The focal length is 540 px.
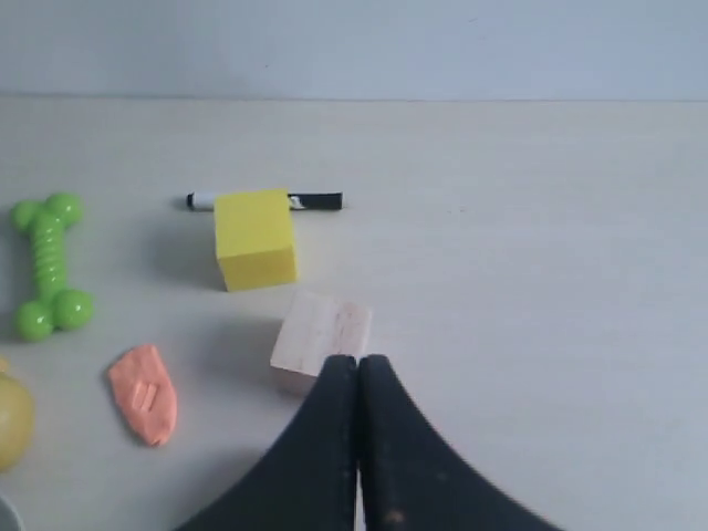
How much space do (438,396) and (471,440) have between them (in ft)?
0.13

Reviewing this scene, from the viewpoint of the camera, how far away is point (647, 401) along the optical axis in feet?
1.42

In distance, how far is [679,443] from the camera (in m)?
0.42

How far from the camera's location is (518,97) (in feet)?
2.00

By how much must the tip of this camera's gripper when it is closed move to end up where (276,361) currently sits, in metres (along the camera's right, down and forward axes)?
(-0.055, 0.049, 0.264)

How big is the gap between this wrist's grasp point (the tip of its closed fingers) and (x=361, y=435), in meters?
0.02

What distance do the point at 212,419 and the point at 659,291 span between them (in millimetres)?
396

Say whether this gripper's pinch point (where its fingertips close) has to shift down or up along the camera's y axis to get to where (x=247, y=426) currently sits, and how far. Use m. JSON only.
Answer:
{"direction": "down", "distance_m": 0.106}

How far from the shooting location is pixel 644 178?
0.56m

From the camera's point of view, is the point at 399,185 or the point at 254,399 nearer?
the point at 254,399

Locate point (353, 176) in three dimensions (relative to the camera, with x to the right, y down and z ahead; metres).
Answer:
(0.001, -0.068, 0.551)

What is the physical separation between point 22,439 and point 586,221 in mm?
502

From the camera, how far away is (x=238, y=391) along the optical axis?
432mm

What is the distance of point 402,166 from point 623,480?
332 mm

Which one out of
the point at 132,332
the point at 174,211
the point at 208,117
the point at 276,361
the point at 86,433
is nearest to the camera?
the point at 276,361

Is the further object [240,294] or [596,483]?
[240,294]

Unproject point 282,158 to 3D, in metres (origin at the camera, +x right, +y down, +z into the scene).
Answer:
(-0.072, -0.088, 0.562)

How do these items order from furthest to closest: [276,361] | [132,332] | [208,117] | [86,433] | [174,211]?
1. [208,117]
2. [174,211]
3. [132,332]
4. [86,433]
5. [276,361]

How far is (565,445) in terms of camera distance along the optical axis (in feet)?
1.36

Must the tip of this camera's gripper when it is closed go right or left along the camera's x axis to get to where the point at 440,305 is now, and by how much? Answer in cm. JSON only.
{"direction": "right", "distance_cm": 7.6}

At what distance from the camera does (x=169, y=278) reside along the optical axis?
486 mm

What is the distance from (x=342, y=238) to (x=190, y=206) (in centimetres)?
14.7

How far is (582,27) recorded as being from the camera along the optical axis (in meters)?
0.53

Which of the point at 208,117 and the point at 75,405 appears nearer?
the point at 75,405

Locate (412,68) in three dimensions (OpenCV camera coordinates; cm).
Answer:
(6.2, -18.4, 57.3)

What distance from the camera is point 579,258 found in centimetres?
50.5

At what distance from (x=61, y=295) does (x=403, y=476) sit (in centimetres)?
44.0
